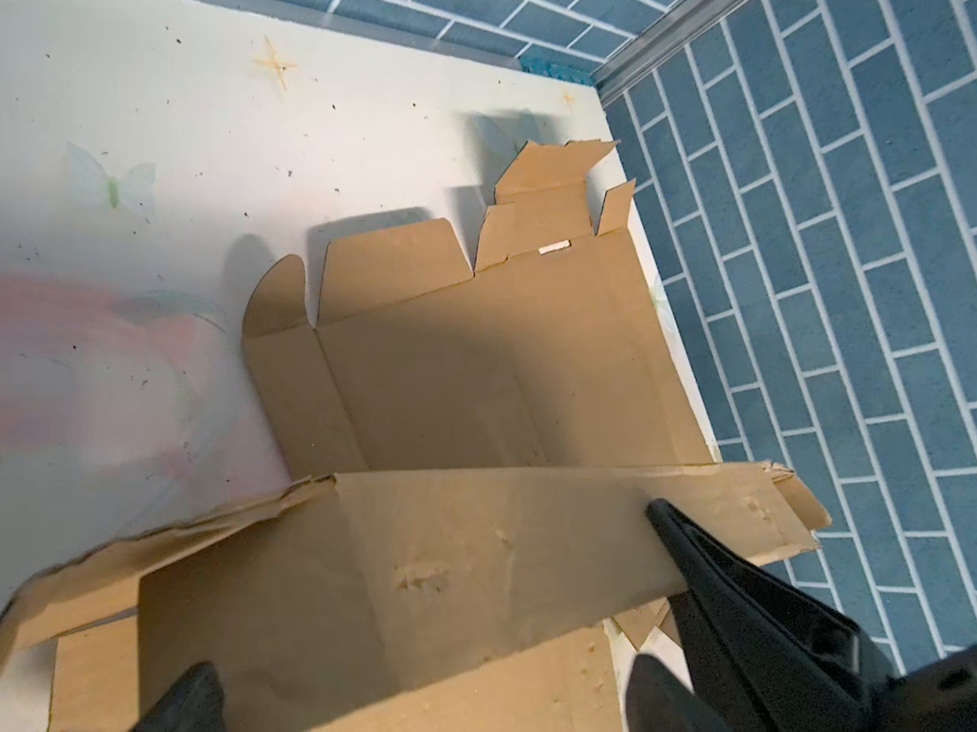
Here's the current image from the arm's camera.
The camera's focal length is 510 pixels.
The distance separating the box located at (391, 602) from the fingertips is 2 cm.
